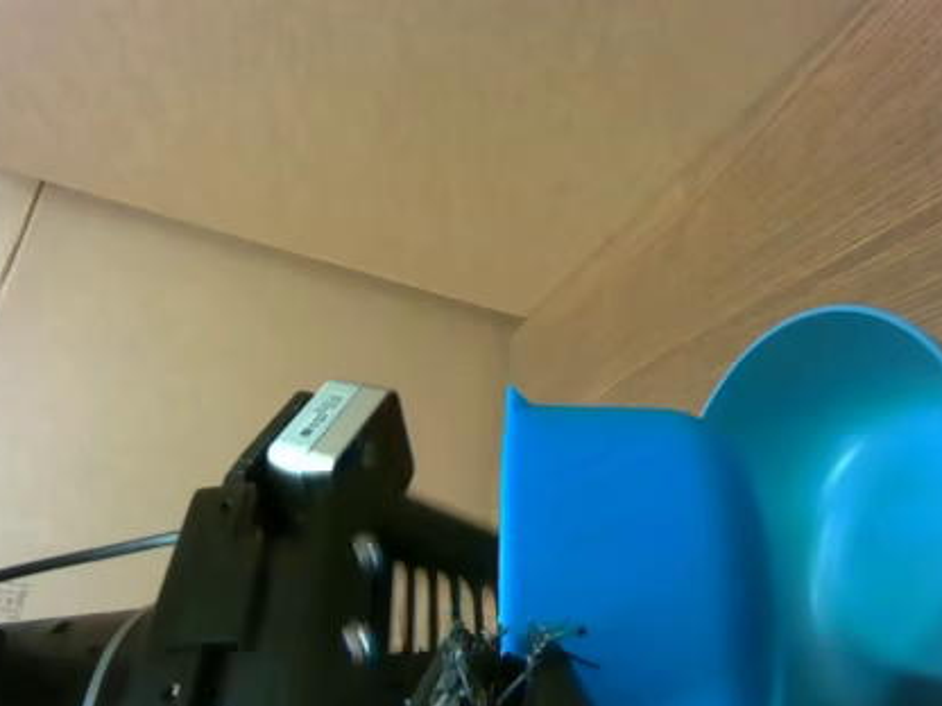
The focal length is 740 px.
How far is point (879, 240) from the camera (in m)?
0.374
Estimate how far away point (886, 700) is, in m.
0.260
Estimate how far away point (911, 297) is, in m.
0.345
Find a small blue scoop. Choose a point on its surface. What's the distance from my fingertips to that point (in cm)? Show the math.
Where the fingertips would meet: at (519, 673), depth ≈ 9.5 cm
Small blue scoop: at (635, 557), depth ≈ 11.6 cm
Forward = object depth - fingertip depth = 11.6 - 9.5 = 2.1 cm
Right of the fingertips ≈ 1.8 cm
Down from the fingertips ≈ -1.1 cm
Straight-line distance = √(forward² + right² + down²) = √(2.1² + 1.8² + (-1.1)²) = 3.0 cm
